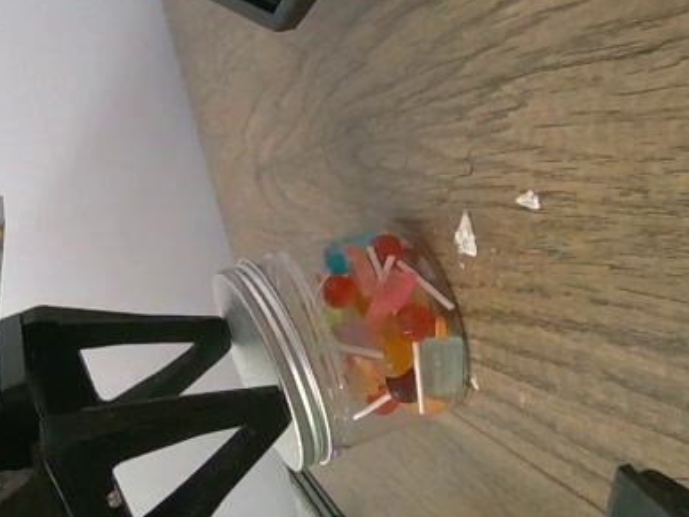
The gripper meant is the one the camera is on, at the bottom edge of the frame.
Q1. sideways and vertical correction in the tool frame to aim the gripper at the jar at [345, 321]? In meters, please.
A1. You'd move 0.007 meters right and 0.054 meters down.

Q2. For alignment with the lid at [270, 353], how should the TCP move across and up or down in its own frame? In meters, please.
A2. Go 0.019 meters left and 0.060 meters down.

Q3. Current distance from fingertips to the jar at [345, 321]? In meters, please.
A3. It's 0.155 meters.

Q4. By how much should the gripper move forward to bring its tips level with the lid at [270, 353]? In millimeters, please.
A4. Around 133 millimeters forward.

